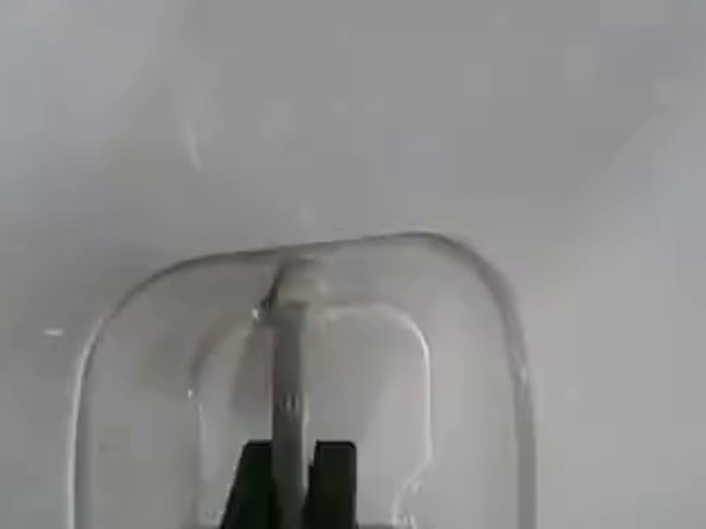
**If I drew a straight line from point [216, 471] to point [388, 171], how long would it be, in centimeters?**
7.2

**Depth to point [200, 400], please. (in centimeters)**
18.1

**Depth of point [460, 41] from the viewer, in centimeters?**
17.2

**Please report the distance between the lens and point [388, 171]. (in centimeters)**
17.5

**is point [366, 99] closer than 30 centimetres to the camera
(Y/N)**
Y

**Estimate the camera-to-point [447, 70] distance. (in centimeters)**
17.3

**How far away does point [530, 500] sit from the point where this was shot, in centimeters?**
20.4

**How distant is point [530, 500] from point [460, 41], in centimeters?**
10.5

